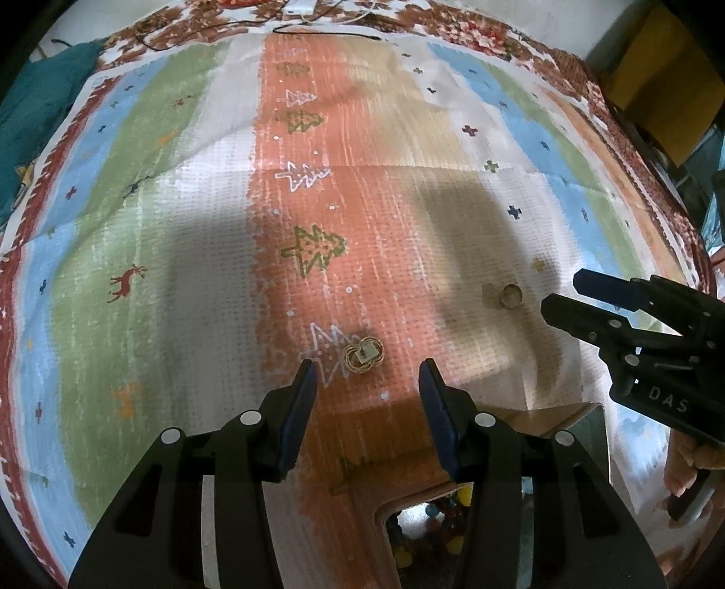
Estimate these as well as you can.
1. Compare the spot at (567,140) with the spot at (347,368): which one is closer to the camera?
The spot at (347,368)
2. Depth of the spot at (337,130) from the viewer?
Around 22.5 cm
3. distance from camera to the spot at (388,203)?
Around 20.5 cm
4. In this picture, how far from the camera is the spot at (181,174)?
Around 16.7 cm
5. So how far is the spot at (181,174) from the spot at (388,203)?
Around 16.9 cm
